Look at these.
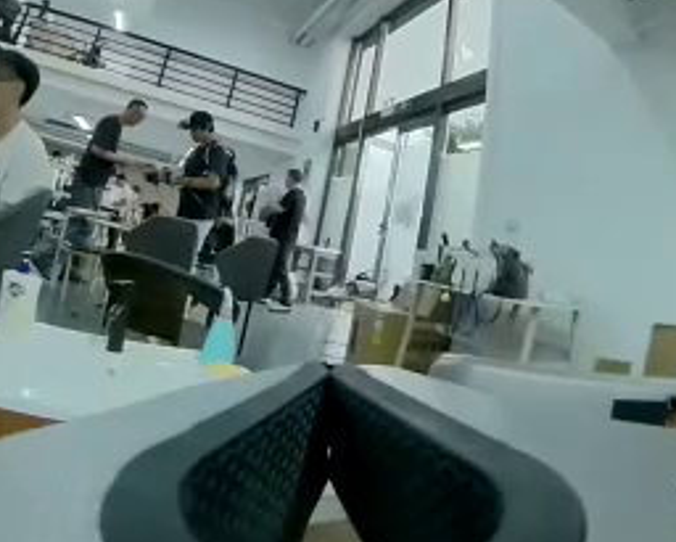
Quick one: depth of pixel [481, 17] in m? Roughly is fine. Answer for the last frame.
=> 3.6
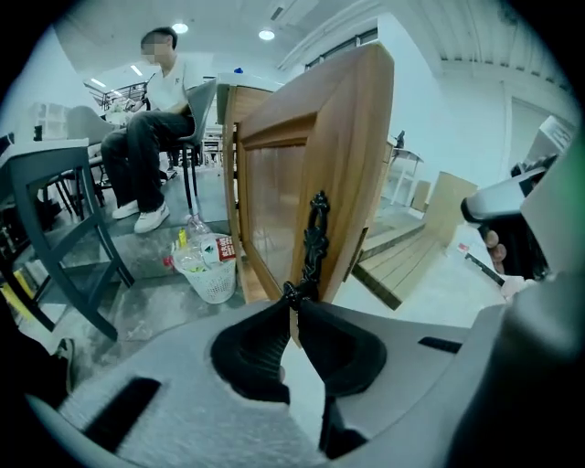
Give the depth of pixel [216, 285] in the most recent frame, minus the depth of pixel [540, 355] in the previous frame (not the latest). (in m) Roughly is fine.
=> -1.6
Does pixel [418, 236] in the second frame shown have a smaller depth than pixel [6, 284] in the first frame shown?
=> Nope.
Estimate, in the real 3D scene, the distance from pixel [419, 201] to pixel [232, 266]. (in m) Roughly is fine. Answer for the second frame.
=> 2.7
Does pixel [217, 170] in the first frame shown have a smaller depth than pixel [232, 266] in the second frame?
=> Nope.
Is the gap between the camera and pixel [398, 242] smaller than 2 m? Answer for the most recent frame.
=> Yep.
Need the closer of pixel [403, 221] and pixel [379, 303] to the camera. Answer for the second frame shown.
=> pixel [379, 303]
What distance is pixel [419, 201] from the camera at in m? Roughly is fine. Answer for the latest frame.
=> 1.8
